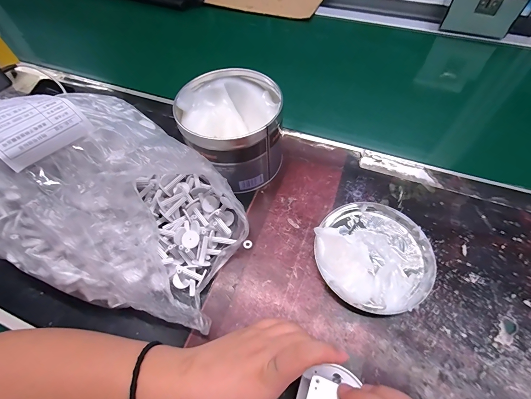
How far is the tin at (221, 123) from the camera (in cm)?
36.0
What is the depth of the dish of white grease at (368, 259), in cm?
30.5
